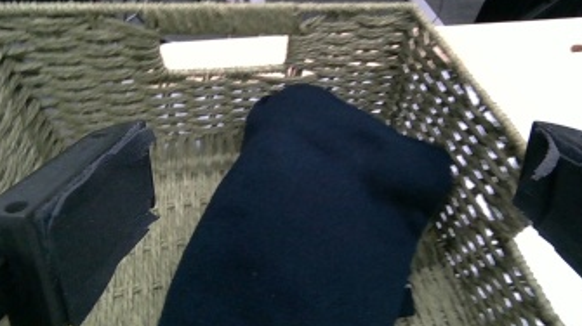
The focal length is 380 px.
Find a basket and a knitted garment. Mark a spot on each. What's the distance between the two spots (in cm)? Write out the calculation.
Basket: at (54, 71), depth ≈ 23.0 cm
Knitted garment: at (330, 193), depth ≈ 21.1 cm
Offset across the image ≈ 18.3 cm
Depth offset = 23.0 − 21.1 = 1.9 cm
Total distance = √(offset across the image² + depth offset²) = √(18.3² + 1.9²) = 18.4 cm
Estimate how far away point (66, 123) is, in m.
0.260
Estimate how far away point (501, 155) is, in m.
0.188
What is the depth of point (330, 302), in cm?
18.0
